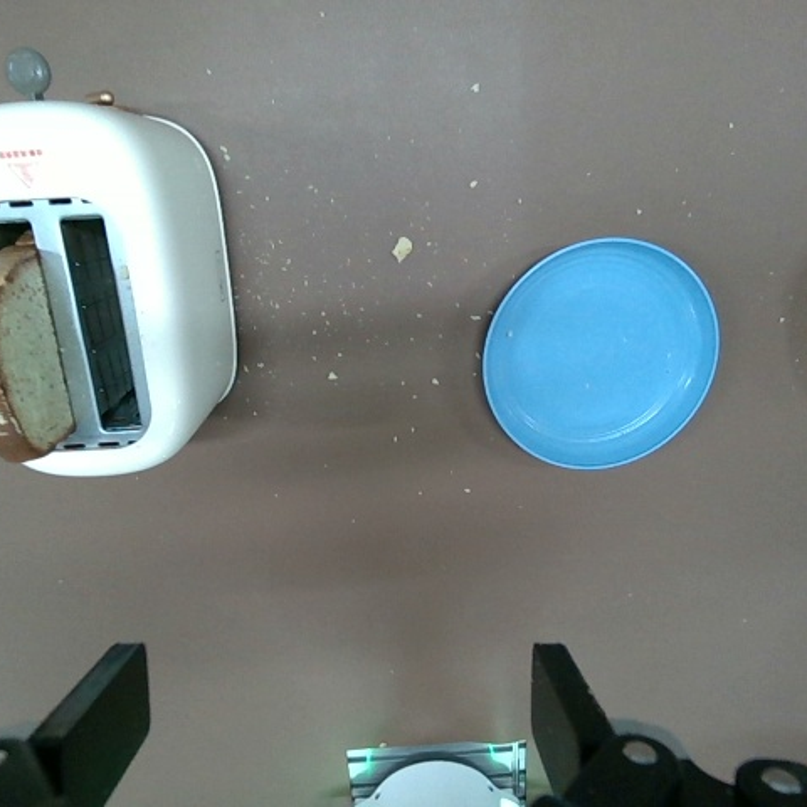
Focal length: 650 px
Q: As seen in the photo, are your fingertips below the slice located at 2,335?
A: Yes.
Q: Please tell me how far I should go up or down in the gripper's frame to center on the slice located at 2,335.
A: The up/down offset of the slice located at 2,335 from the tool axis, in the end effector's frame, is 8.6 cm up.
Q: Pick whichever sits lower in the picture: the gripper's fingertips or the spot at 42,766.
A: In the picture, the spot at 42,766 appears lower than the gripper's fingertips.
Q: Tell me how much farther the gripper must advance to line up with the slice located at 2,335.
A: 17.1 cm from the fingertips.
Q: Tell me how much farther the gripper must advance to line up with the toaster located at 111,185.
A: 21.1 cm from the fingertips.
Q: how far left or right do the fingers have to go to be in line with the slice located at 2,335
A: 18.3 cm to the left to line up with the slice located at 2,335.
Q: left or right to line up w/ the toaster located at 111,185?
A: Should be left.
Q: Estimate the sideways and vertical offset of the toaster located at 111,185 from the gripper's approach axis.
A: The in-plane displacement from the gripper axis to the toaster located at 111,185 amounts to 14.1 cm to the left and 17.0 cm up.
